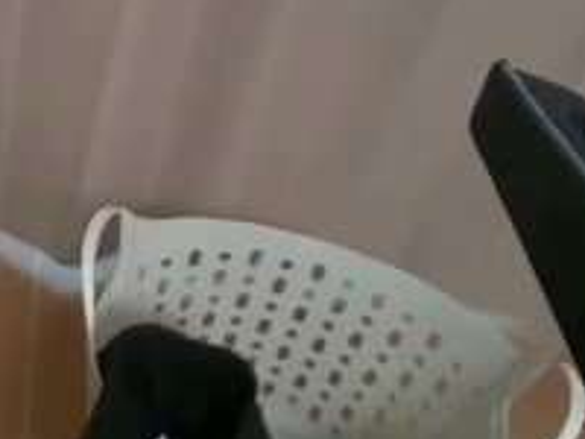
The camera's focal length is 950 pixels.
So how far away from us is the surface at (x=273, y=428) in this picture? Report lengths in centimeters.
124.7 cm

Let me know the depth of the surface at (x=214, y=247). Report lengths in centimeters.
106.1 cm

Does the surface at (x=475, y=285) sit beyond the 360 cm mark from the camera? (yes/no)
no

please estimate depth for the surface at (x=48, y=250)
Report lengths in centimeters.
132.6 cm

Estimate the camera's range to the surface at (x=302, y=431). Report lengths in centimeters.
123.5 cm

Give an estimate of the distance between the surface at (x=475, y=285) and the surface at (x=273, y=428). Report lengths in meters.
0.420 m

